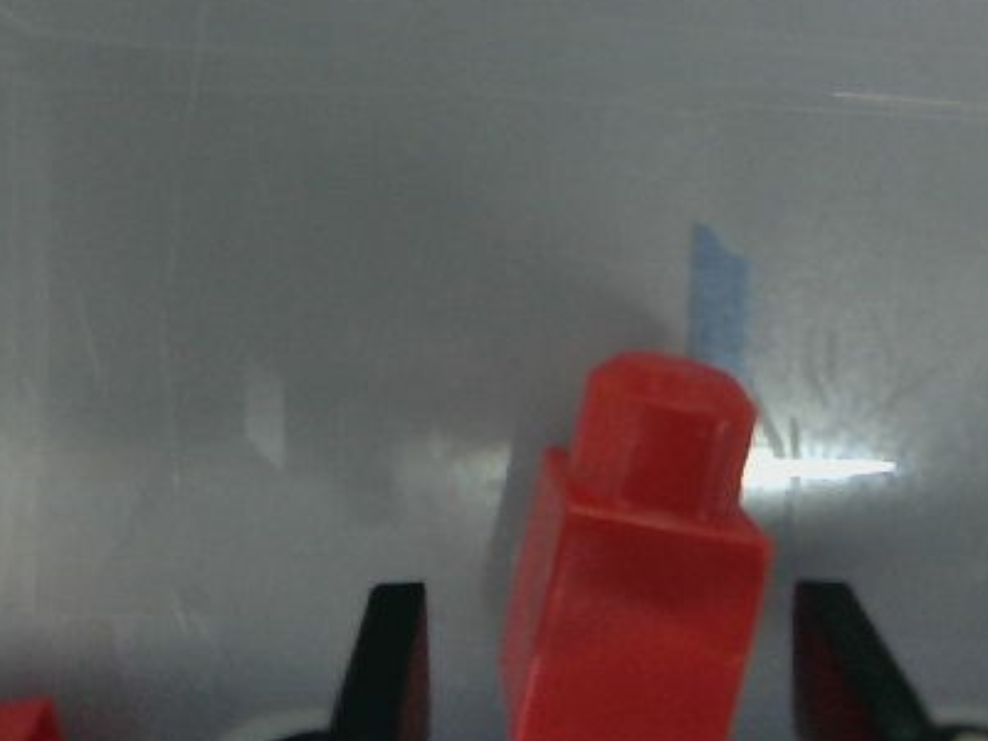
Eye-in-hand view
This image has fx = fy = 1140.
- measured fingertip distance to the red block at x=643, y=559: 11 mm
